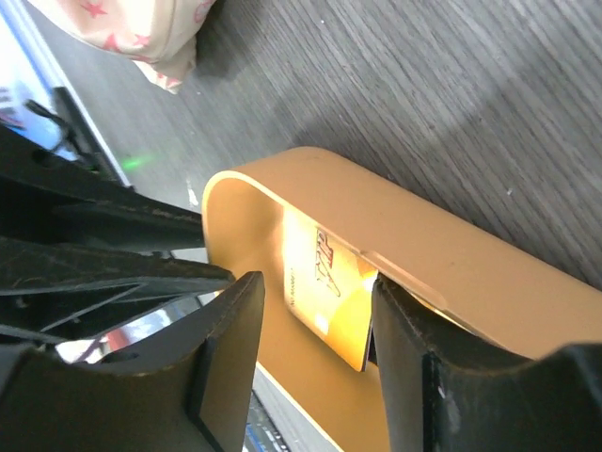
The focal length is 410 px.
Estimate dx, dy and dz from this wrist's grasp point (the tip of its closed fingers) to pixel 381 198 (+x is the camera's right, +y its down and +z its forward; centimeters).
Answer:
(2.0, -2.9, -1.9)

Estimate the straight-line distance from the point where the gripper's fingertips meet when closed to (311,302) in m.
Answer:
0.041

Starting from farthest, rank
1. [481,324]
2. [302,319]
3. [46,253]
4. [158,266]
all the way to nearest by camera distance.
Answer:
[302,319]
[158,266]
[46,253]
[481,324]

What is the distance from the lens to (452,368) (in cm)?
5.7

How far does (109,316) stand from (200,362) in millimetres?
134

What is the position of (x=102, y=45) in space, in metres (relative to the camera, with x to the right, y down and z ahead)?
(-0.075, -0.069, 0.160)

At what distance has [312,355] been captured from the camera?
0.189 m

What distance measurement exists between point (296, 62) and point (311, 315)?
0.362ft

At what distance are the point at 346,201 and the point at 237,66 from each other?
9.7 cm

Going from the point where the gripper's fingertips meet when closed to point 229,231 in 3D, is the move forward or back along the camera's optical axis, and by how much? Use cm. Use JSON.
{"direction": "forward", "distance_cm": 3.2}

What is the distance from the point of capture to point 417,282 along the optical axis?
101mm

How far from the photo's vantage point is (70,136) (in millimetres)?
418

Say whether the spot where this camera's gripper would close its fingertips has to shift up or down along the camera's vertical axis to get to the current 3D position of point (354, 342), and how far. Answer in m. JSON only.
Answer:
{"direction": "down", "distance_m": 0.031}

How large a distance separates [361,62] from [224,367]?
0.102m

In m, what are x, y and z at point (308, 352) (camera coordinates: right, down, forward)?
(0.004, 0.059, 0.190)

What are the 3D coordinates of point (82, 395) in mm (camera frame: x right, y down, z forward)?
(-23, 18, 44)

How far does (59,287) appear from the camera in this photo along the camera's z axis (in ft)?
0.473

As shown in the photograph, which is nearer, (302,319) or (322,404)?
(322,404)

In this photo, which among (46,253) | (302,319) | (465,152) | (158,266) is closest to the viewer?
(465,152)

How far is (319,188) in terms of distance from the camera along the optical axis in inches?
5.16

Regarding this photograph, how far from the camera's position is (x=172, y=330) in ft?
0.307

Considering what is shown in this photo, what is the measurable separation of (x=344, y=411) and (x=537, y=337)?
105 millimetres

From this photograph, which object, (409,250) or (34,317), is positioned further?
(34,317)

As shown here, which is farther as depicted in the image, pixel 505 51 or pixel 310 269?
pixel 310 269

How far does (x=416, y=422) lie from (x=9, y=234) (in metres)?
0.162

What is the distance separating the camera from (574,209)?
10.0 cm

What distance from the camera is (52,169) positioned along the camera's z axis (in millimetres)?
153
